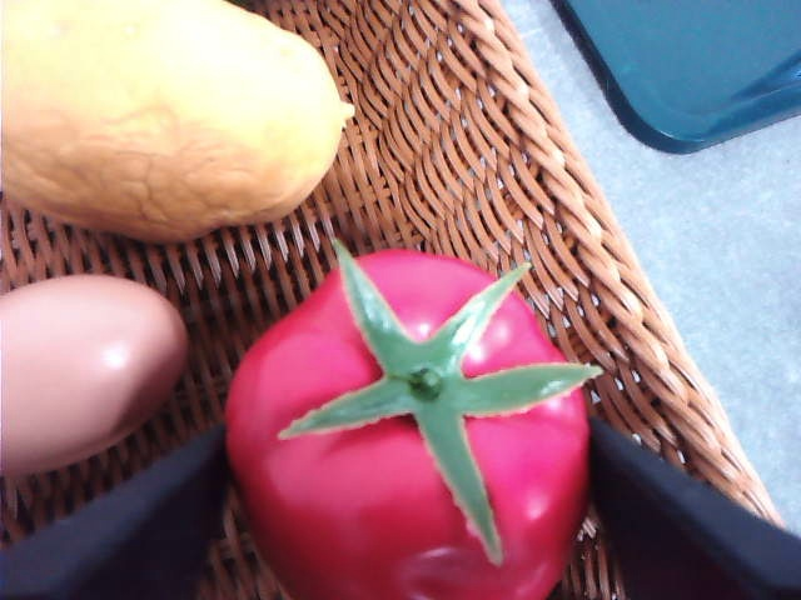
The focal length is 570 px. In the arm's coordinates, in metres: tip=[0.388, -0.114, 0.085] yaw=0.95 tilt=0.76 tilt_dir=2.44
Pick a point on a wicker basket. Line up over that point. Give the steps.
Wicker basket: pixel (576, 224)
Where the gripper would land: (414, 437)
Error right in the picture ≈ 0.040 m
Error up in the picture ≈ 0.051 m
Picture right, in the arm's axes = (cos(yaw), sin(yaw)) = (cos(0.95), sin(0.95)) = (0.582, 0.813)
Picture up, in the arm's axes = (-sin(yaw), cos(yaw)) = (-0.813, 0.582)
Move = error right × picture right + error up × picture up = 0.040 × (0.582, 0.813) + 0.051 × (-0.813, 0.582) = (-0.018, 0.062) m
Target = tip + move = (0.388, -0.114) + (-0.018, 0.062) = (0.370, -0.052) m
Distance to move = √((-0.018)² + 0.062²) = 0.065 m
Lined up already (within 0.02 m)? 0.065 ≥ 0.02, so no
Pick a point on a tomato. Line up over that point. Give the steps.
Tomato: pixel (413, 500)
Where the gripper would land: (414, 437)
Error right in the picture ≈ -0.003 m
Error up in the picture ≈ -0.015 m
Picture right, in the arm's axes = (cos(yaw), sin(yaw)) = (cos(0.95), sin(0.95)) = (0.582, 0.813)
Picture up, in the arm's axes = (-sin(yaw), cos(yaw)) = (-0.813, 0.582)
Move = error right × picture right + error up × picture up = -0.003 × (0.582, 0.813) + (-0.015) × (-0.813, 0.582) = (0.010, -0.011) m
Target = tip + move = (0.388, -0.114) + (0.010, -0.011) = (0.398, -0.125) m
Distance to move = √(0.010² + (-0.011)²) = 0.015 m
Lined up already (within 0.02 m)? 0.015 < 0.02, so yes
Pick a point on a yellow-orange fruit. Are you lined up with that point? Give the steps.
Yellow-orange fruit: pixel (150, 113)
Where the gripper would land: (414, 437)
Error right in the picture ≈ -0.061 m
Error up in the picture ≈ 0.070 m
Picture right, in the arm's axes = (cos(yaw), sin(yaw)) = (cos(0.95), sin(0.95)) = (0.582, 0.813)
Picture up, in the arm's axes = (-sin(yaw), cos(yaw)) = (-0.813, 0.582)
Move = error right × picture right + error up × picture up = -0.061 × (0.582, 0.813) + 0.070 × (-0.813, 0.582) = (-0.092, -0.009) m
Target = tip + move = (0.388, -0.114) + (-0.092, -0.009) = (0.296, -0.123) m
Distance to move = √((-0.092)² + (-0.009)²) = 0.092 m
Lined up (within 0.02 m)? 0.092 ≥ 0.02, so no
